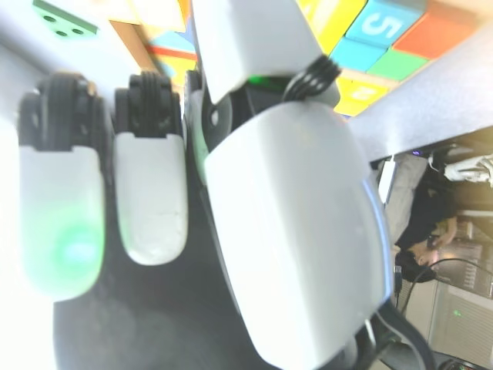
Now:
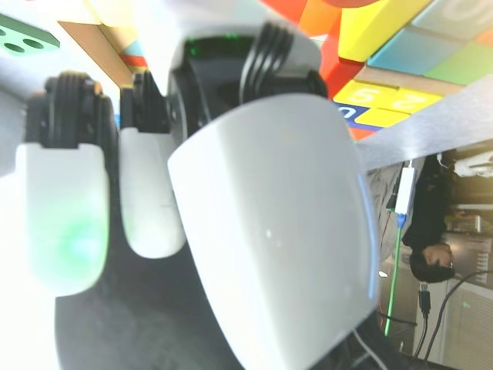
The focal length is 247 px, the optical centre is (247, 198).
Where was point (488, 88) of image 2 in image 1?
[438, 88]
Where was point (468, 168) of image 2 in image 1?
[457, 172]
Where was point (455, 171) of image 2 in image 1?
[445, 175]
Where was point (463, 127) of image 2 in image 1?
[428, 123]
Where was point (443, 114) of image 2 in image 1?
[408, 110]
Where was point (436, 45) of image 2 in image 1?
[367, 50]
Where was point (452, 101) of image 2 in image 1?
[412, 98]
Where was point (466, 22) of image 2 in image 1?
[381, 36]
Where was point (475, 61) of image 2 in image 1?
[399, 62]
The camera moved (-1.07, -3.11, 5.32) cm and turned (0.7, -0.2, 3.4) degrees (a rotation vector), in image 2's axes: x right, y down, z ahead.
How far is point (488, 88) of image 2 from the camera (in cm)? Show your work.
Same point in image 1: (438, 88)
Lens distortion: too large to triangulate
Estimated depth ≈ 19.2 cm
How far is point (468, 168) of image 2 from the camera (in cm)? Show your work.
Same point in image 1: (457, 172)
Lens distortion: too large to triangulate
Estimated depth ≈ 102.2 cm
